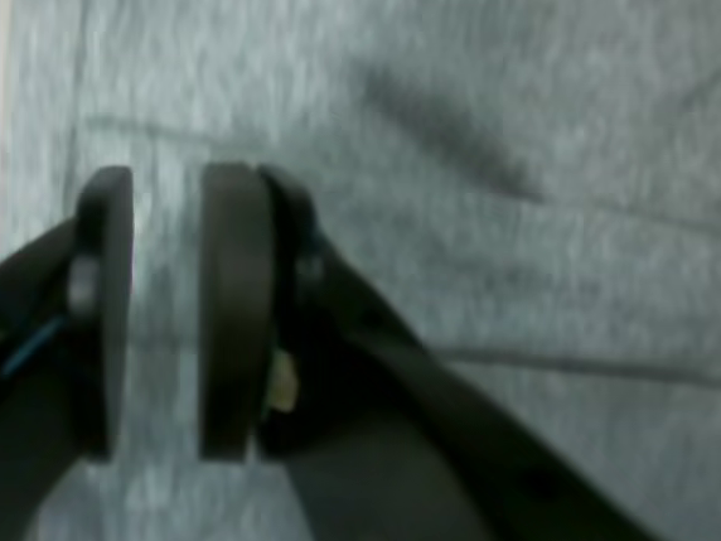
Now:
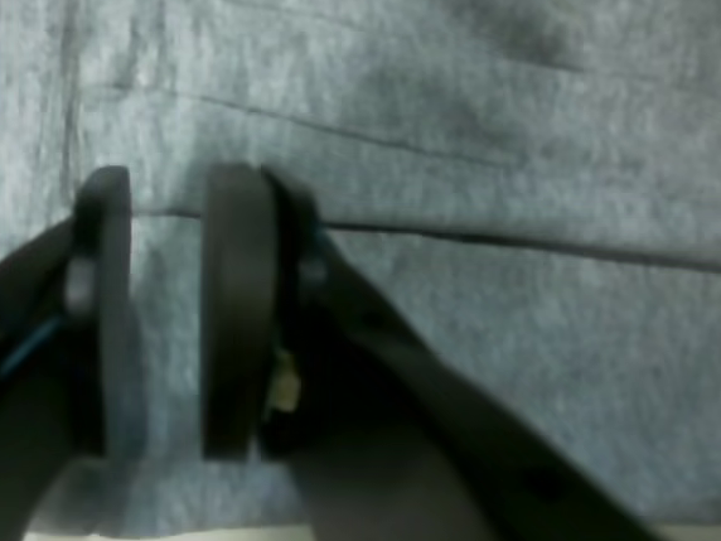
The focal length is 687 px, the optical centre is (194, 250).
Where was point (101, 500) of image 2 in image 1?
out of view
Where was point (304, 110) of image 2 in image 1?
hidden
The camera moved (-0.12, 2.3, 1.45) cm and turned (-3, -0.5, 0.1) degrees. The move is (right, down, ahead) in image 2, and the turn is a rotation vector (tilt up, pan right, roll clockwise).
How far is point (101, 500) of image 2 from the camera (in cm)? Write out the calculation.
Same point in image 1: out of view, so can't triangulate
Depth by eye ≈ 14.9 cm
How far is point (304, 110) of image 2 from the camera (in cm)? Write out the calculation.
Same point in image 1: hidden, so can't triangulate
Depth by eye ≈ 16.8 cm
